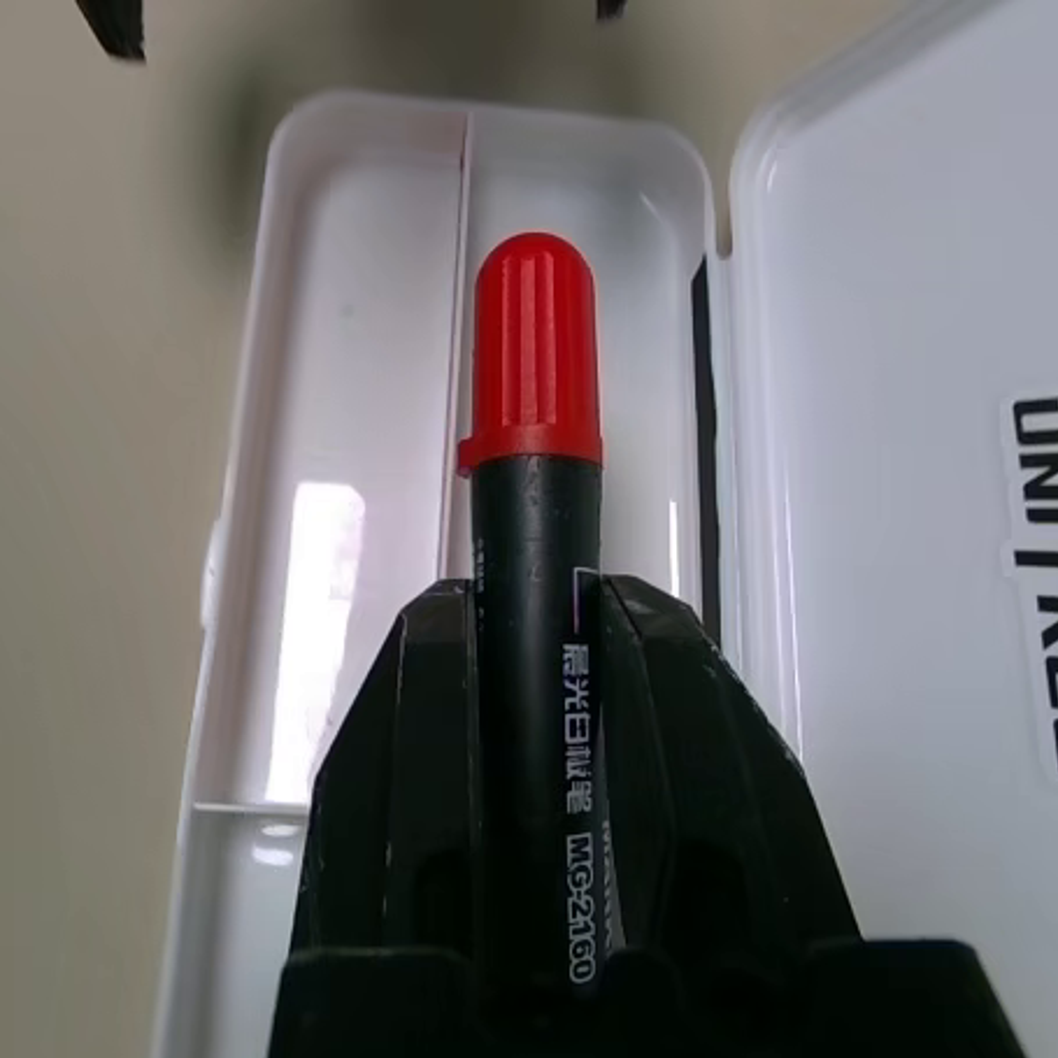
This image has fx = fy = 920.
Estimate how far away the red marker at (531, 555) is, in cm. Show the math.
Physical size ≈ 9.5 cm
Edges: (527, 233), (537, 991)
Size in pixels = √((537 - 527)² + (991 - 233)²) = 758 px
Depth = focal length · physical size / size in pixels = 920 · 9.5 / 758 = 11.5 cm
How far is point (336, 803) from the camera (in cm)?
8.6
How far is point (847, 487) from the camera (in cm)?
15.0
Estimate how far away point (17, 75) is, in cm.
19.5
